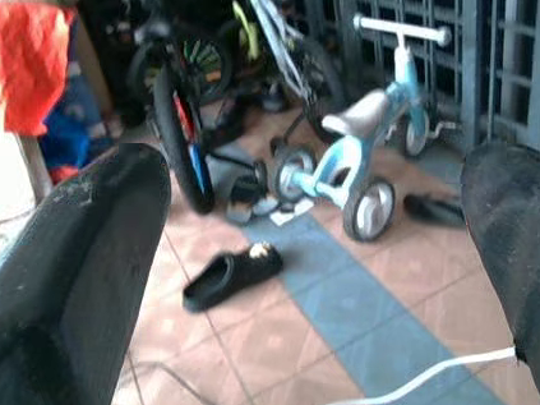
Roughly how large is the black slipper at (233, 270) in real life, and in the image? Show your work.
Real span ≈ 24.2 cm
Edges: (183, 296), (274, 250)
Span in pixels = √((274 − 183)² + (296 − 250)²) = 102 px
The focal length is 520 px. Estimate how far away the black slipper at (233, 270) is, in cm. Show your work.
Depth = focal length × real span / span in pixels = 520 × 24.2 / 102 = 123.4 cm
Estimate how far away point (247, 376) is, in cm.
106.6
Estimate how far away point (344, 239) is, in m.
1.346
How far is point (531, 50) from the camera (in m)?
1.284
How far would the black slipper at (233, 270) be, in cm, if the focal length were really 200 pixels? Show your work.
Depth = focal length × real span / span in pixels = 200 × 24.2 / 102 = 47.5 cm
